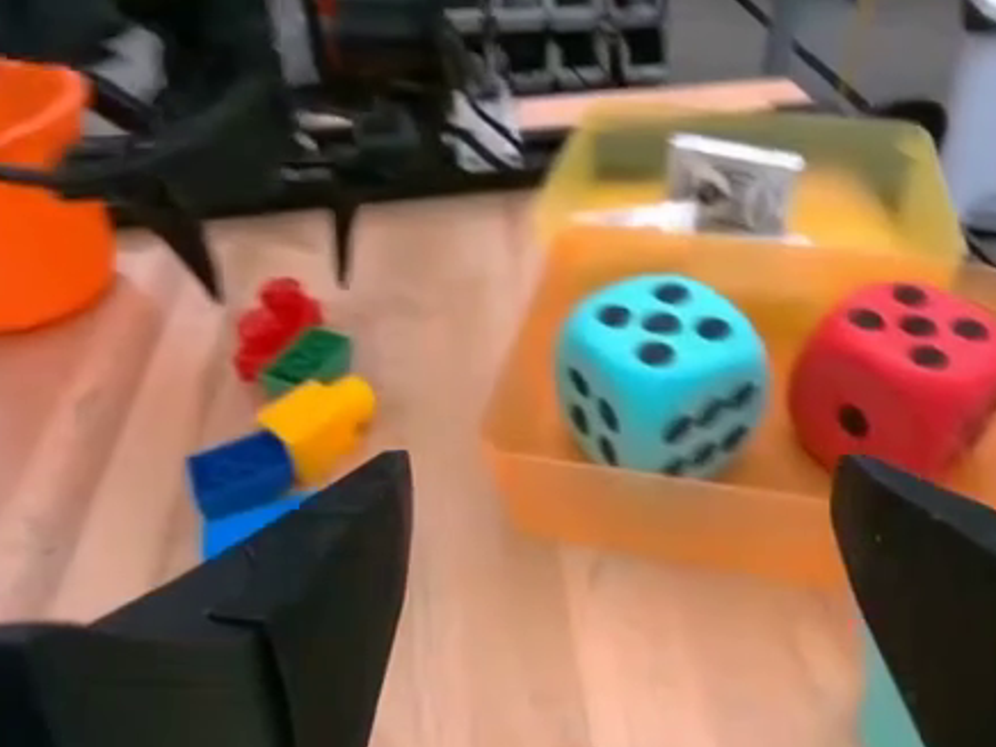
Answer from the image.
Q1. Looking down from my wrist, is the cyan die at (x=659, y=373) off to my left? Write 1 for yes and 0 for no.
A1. 0

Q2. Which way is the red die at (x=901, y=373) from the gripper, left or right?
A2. Right.

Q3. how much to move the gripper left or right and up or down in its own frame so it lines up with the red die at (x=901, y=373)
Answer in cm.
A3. 13.7 cm right and 6.2 cm down.

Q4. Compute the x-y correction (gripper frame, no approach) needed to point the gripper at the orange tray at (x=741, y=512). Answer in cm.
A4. 6.3 cm right and 10.8 cm down.

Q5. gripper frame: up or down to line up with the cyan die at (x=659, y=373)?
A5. Down.

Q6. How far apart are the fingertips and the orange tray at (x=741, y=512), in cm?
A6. 20.6 cm.

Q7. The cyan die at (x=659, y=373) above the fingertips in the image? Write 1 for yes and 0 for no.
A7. 1.

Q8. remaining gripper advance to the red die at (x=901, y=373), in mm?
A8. 203 mm.

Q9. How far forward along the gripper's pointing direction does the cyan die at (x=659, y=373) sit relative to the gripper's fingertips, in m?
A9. 0.201 m.

